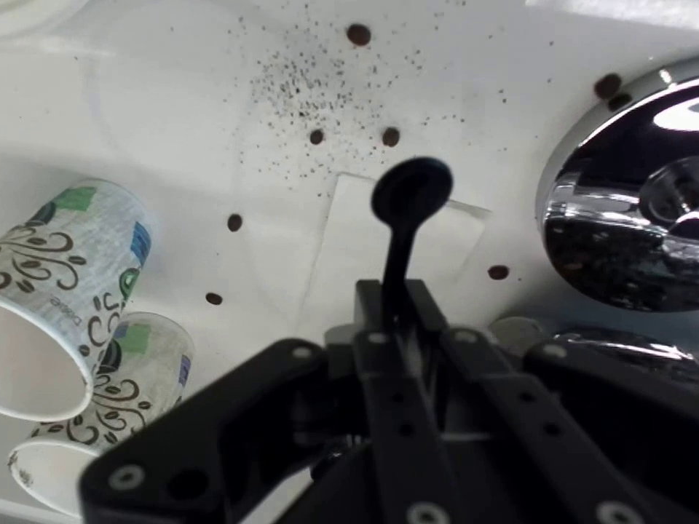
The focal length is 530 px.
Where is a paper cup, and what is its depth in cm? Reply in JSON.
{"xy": [10, 326], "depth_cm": 27.7}
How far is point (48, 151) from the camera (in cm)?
30.2
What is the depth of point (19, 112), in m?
0.29
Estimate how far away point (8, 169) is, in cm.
31.6
